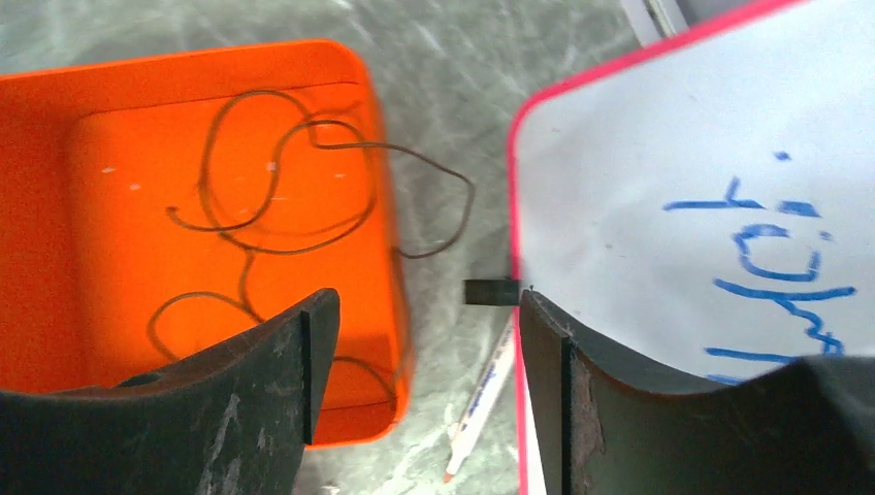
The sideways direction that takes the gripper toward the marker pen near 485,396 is right.
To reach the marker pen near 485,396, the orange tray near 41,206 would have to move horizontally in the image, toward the right.
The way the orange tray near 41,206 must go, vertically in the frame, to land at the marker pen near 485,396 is down.
